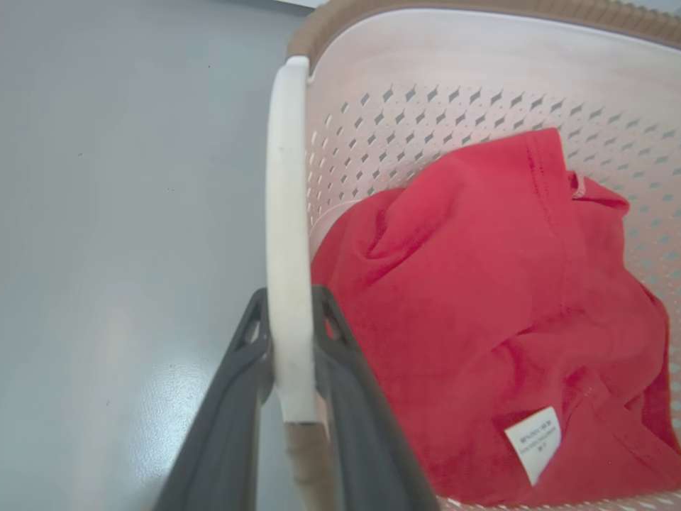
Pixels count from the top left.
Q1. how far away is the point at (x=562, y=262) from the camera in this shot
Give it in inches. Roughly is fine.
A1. 8 inches

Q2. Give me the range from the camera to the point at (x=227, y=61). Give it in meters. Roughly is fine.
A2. 0.43 meters

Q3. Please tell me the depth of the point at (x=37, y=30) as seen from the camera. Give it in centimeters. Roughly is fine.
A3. 39 centimeters

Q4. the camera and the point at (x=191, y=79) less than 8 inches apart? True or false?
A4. False

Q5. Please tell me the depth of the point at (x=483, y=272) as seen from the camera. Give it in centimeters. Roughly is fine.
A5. 20 centimeters

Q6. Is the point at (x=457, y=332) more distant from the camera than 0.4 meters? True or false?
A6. False

